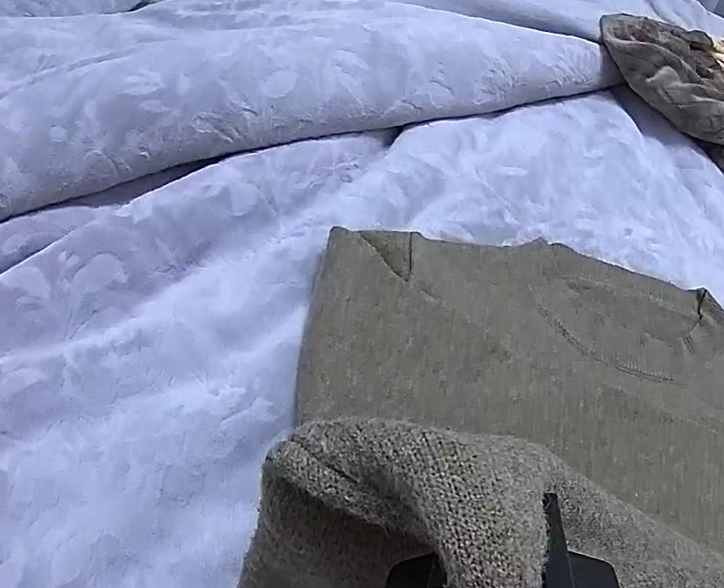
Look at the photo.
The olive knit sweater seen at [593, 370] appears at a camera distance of 34.6 cm.
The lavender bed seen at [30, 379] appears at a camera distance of 28.5 cm.
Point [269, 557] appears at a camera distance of 11.8 cm.
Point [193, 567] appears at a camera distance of 23.8 cm.
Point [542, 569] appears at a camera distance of 8.5 cm.
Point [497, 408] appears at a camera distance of 31.4 cm.
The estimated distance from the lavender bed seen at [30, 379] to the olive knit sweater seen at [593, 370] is 34.2 cm.
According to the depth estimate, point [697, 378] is 35.0 cm from the camera.
